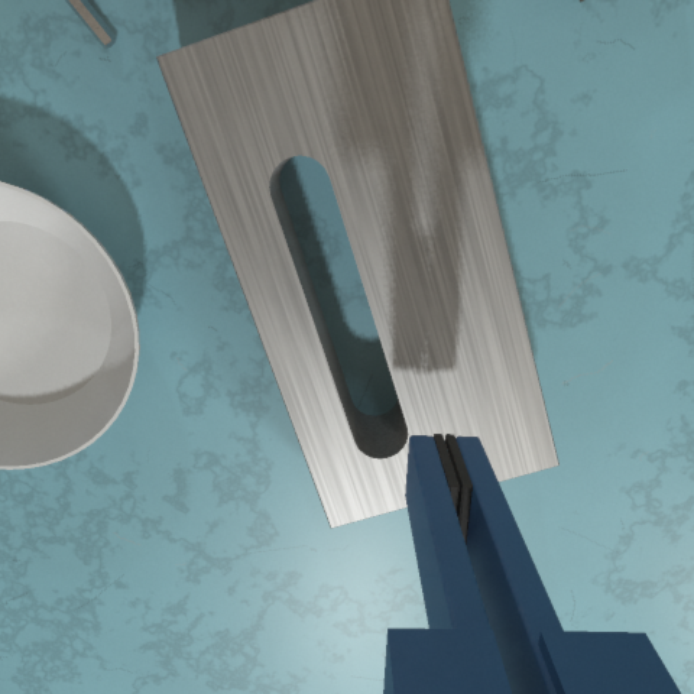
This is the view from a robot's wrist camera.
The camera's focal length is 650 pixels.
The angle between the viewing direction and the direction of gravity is 18°.
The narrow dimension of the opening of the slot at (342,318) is 1.7 cm.
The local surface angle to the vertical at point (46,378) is 90°.
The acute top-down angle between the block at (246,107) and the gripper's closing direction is 71°.
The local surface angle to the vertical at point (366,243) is 90°.
